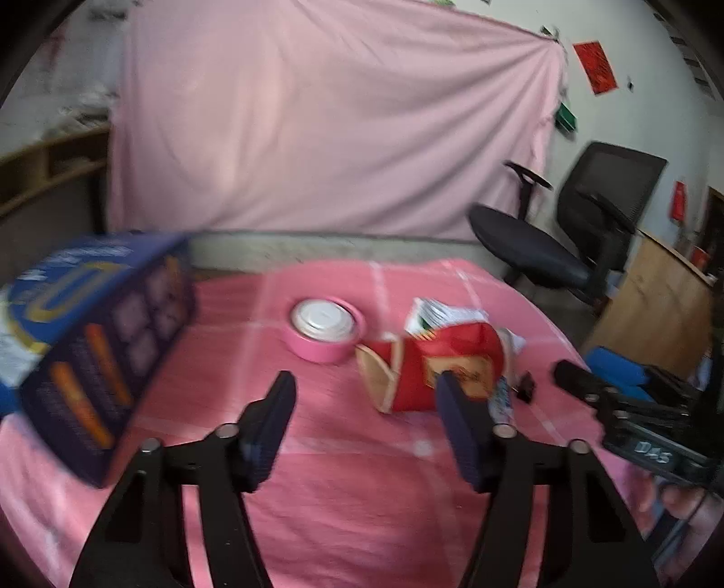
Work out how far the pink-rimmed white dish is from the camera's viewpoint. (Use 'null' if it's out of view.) ~18.7 centimeters
